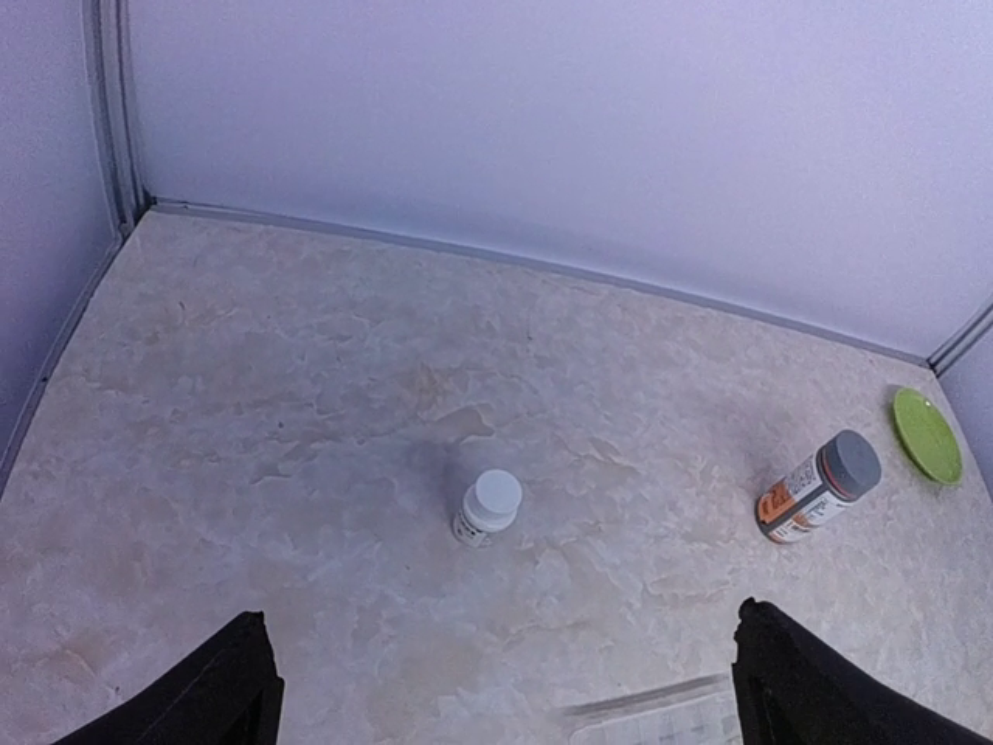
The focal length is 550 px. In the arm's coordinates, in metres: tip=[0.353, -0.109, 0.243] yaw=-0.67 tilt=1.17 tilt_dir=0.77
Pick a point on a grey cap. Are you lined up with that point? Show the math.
Grey cap: at (854, 466)
Spot straight below the gripper: (387, 717)
Error right in the image ≈ 0.310 m
Error up in the image ≈ 0.142 m
Image right, in the arm's axes = (cos(yaw), sin(yaw)) = (cos(-0.67), sin(-0.67)) = (0.784, -0.621)
Image up, in the arm's axes = (-sin(yaw), cos(yaw)) = (0.621, 0.784)
Move = error right × image right + error up × image up = 0.310 × (0.784, -0.621) + 0.142 × (0.621, 0.784) = (0.331, -0.081) m
Goal = tip + move = (0.353, -0.109) + (0.331, -0.081) = (0.684, -0.190) m
Distance to move = √(0.331² + (-0.081)²) = 0.341 m
Lined up (within 0.02 m)? 0.341 ≥ 0.02, so no
